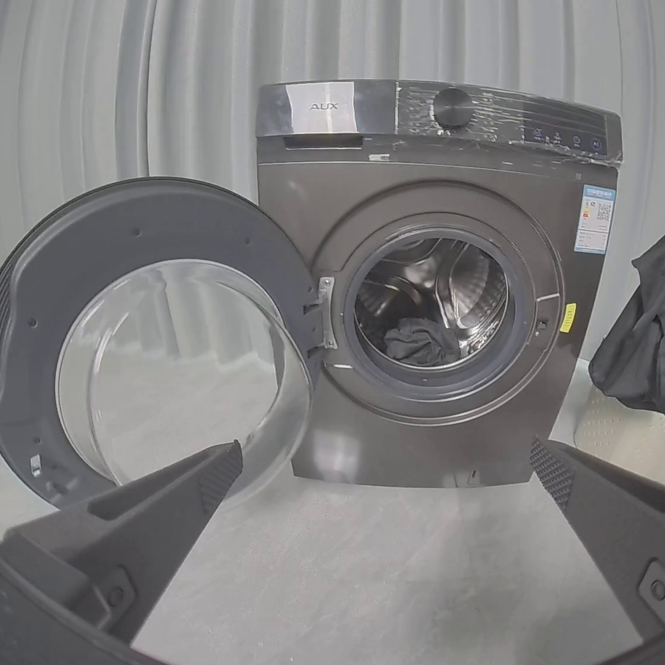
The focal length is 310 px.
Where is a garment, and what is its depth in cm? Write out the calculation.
Pixel: (417, 340)
Endpoints: (385, 342), (458, 342)
Size in the image = 458 - 385 = 73 px
Physical size ≈ 16.8 cm
Distance = focal length * physical size / size in the image = 310 * 16.8 / 73 = 71.3 cm
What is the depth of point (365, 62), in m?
0.81
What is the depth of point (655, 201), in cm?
92.5
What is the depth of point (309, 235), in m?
0.48
